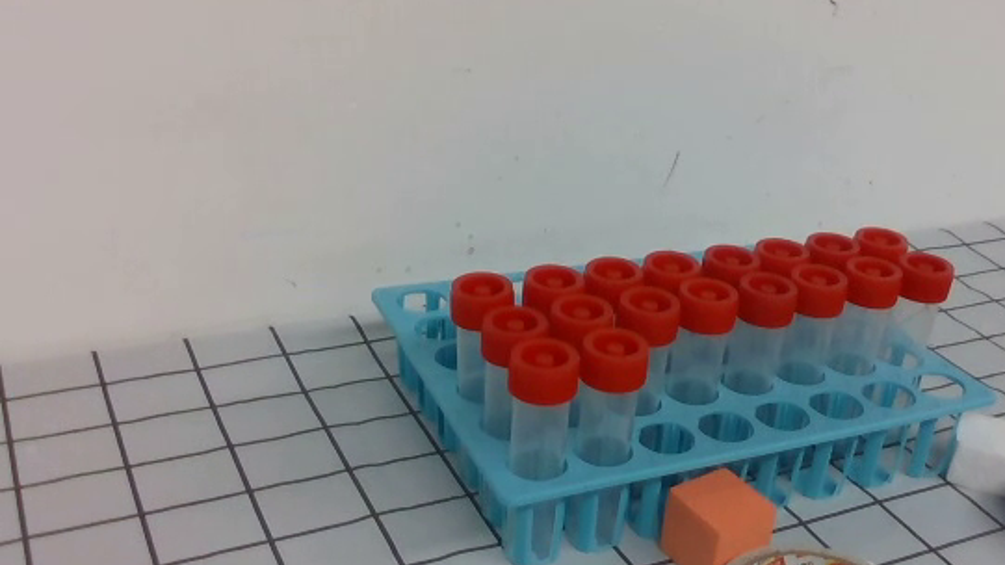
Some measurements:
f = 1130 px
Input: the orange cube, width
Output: 1.9 inches
